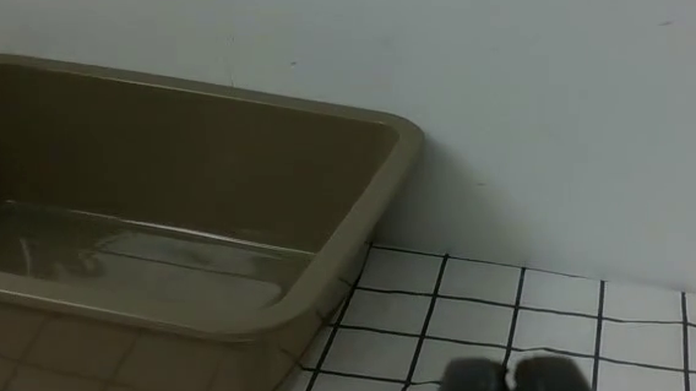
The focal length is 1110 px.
Q1. From where this photo was taken, how far away is the point at column 608, row 294?
[a] 25.8 inches
[b] 11.8 inches
[c] 5.4 inches
[d] 56.4 inches
A1. a

Q2. Give an estimate of the distance between the point at column 538, row 53 and the point at column 103, row 367.
[a] 3.2 inches
[b] 20.6 inches
[c] 5.9 inches
[d] 11.1 inches
A2. d

Q3. Looking at this photo, would you say the point at column 103, row 367 is nearer to the camera than the point at column 498, row 112?
[a] No
[b] Yes
A3. b

Q4. What is the direct line distance between the point at column 284, row 112 and the point at column 643, row 369?
[a] 10.0 inches
[b] 16.5 inches
[c] 27.2 inches
[d] 44.8 inches
A4. a

Q5. Who is nearer to the camera, the point at column 50, row 164 or the point at column 643, row 369?
[a] the point at column 643, row 369
[b] the point at column 50, row 164
A5. a

Q6. How far does the point at column 284, row 112 lie from the point of view of this shot?
[a] 56.8 inches
[b] 26.1 inches
A6. b

Q7. What depth does the camera see the point at column 538, row 53 at?
[a] 24.2 inches
[b] 16.2 inches
A7. a

